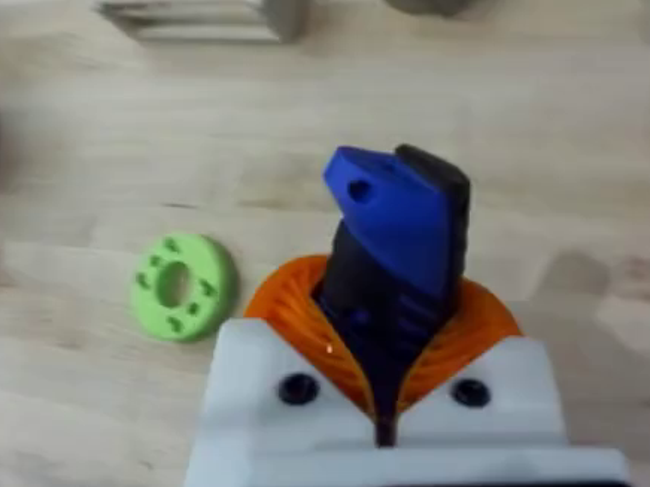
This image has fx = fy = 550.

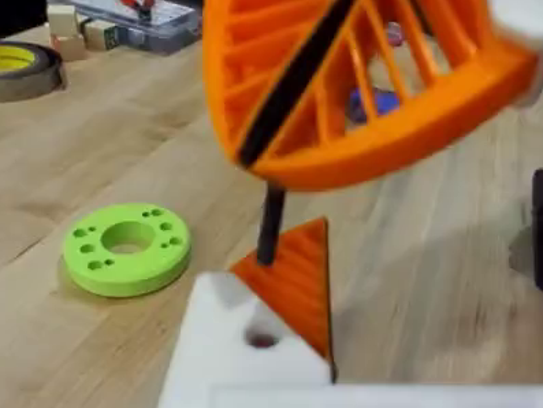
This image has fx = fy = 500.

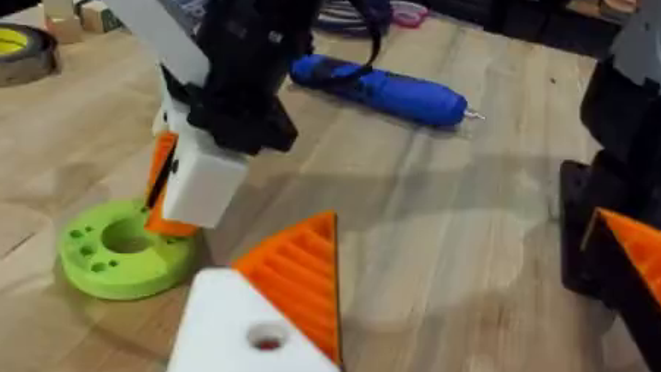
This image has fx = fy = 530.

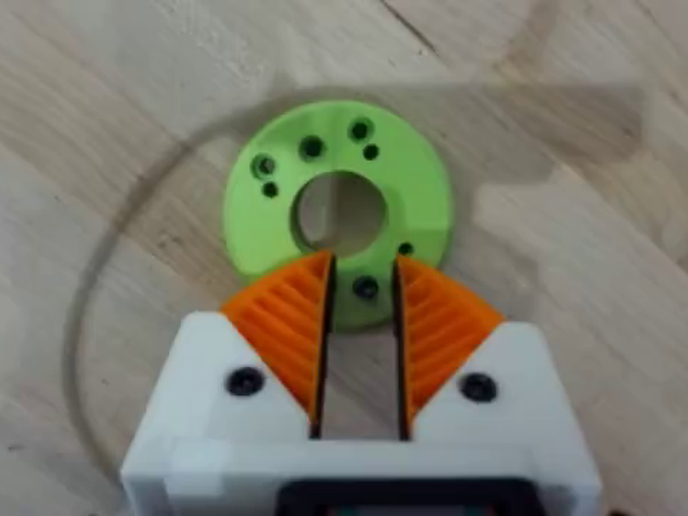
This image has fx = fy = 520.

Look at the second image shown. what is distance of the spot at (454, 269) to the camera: 409 millimetres
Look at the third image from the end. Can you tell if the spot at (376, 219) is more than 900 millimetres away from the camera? no
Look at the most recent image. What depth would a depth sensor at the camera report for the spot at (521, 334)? 159 millimetres
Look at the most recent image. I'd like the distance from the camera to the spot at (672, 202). 219 millimetres
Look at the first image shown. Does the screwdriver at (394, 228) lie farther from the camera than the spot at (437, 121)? no
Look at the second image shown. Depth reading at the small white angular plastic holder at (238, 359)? 121 millimetres
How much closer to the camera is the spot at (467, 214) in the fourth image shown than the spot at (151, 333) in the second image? 123 millimetres
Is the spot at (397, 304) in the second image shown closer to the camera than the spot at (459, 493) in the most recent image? no
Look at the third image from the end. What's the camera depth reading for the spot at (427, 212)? 471 millimetres
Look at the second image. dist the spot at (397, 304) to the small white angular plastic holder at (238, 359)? 276 millimetres
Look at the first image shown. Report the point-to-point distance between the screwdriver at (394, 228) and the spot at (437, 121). 264 millimetres
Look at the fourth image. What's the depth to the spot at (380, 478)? 103 millimetres
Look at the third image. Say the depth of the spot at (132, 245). 388 millimetres
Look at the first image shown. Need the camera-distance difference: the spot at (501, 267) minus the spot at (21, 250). -198 millimetres
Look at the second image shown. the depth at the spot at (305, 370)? 116 millimetres
